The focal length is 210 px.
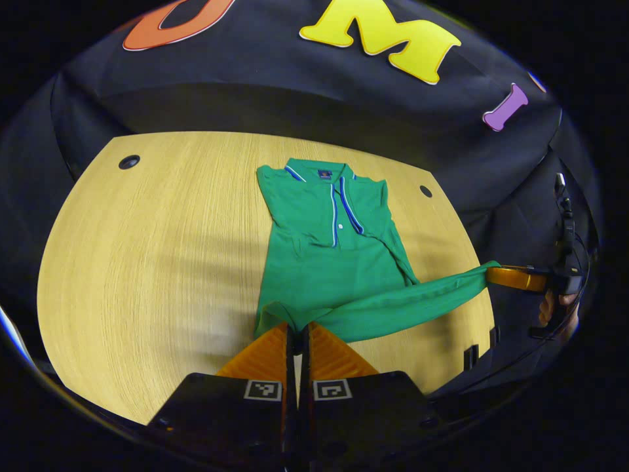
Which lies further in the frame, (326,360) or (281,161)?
(281,161)

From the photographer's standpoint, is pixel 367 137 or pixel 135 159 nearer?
pixel 135 159

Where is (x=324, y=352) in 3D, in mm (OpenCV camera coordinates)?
(7, 73, 100)

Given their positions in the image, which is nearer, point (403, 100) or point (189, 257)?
point (189, 257)

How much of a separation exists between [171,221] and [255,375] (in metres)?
0.34

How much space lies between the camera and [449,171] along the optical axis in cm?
71.3

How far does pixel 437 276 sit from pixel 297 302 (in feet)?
1.17

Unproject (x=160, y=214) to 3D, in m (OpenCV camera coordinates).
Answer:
(-0.279, -0.048, 0.306)

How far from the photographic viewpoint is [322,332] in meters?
0.13

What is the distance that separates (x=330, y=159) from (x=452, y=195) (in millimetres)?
555

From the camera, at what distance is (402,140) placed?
564 mm

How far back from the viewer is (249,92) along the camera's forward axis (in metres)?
0.36

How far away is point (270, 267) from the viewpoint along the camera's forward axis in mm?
318

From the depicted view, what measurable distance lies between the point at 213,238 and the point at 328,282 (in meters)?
0.21

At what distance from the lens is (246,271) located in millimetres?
305

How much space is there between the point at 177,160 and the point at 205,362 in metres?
0.48

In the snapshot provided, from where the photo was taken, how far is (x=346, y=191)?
486 mm

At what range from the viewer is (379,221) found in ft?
1.49

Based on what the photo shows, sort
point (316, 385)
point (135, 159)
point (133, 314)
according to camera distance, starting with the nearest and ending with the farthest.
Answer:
point (316, 385) < point (133, 314) < point (135, 159)

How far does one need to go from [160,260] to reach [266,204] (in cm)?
22.8

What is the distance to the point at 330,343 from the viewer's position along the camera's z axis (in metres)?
0.11

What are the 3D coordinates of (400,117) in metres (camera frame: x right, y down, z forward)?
(0.249, -0.381, 0.469)

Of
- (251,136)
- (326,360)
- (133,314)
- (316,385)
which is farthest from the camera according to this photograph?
(251,136)
